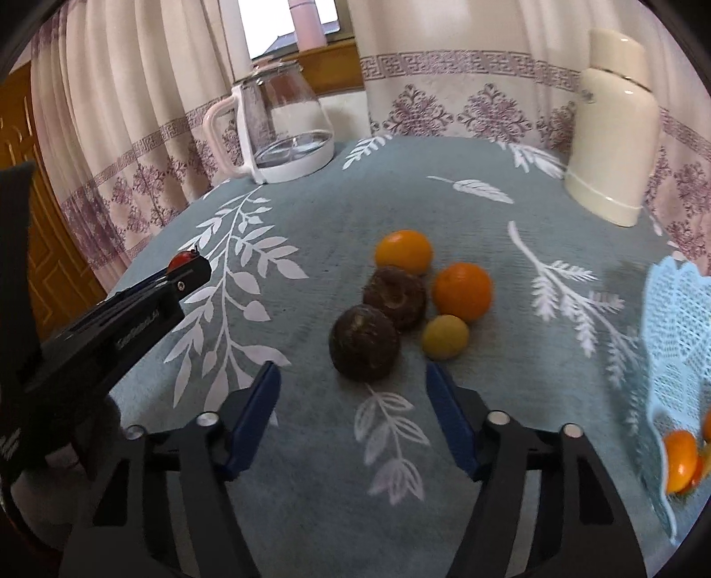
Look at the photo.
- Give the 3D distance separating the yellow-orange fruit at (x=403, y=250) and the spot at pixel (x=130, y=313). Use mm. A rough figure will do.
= 164
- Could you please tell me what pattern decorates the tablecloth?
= The tablecloth is decorated with white leafy branches.
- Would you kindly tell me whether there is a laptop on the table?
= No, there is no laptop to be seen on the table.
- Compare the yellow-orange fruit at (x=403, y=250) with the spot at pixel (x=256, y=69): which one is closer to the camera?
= yellow-orange fruit at (x=403, y=250)
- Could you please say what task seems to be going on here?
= The gripper seems to be reaching towards the group of round, fruit-like items, perhaps to pick one up.
